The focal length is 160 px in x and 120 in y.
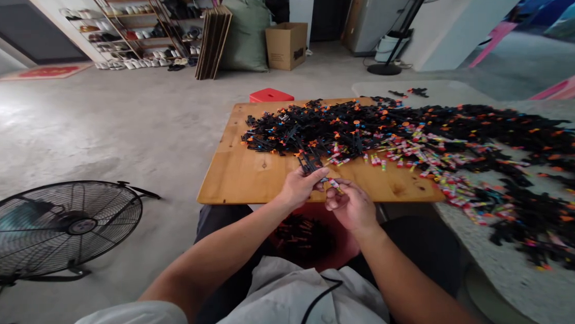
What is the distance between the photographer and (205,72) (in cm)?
232.3

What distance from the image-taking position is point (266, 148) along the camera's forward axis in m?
0.584

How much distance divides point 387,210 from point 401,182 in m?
0.421

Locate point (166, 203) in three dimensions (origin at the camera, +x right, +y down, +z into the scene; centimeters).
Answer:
(-76.9, 35.0, 100.6)

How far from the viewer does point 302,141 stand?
56.3 centimetres

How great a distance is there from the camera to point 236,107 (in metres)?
0.815

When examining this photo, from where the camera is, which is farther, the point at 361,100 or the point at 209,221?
the point at 361,100

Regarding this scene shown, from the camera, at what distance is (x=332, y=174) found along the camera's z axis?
0.521 meters

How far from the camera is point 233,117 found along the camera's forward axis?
74.8 cm

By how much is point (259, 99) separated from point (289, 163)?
888 millimetres

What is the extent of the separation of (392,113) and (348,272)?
66.0 centimetres

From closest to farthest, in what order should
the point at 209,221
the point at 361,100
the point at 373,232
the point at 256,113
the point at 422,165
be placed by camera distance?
the point at 373,232, the point at 209,221, the point at 422,165, the point at 256,113, the point at 361,100

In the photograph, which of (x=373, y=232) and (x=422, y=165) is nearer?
(x=373, y=232)

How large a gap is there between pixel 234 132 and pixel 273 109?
9.68 inches

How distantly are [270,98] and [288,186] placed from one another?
106.9 cm

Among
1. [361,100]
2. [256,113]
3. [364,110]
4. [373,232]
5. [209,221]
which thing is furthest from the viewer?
[361,100]

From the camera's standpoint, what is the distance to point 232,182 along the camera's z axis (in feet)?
1.656

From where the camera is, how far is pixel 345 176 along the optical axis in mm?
518

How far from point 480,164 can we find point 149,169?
182.0 cm

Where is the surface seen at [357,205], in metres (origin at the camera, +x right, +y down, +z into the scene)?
(0.137, 0.112, 0.330)

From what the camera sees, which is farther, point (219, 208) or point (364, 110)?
point (364, 110)

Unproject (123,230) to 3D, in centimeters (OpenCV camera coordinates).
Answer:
(-91.3, 50.4, 87.3)

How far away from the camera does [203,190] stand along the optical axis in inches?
19.39
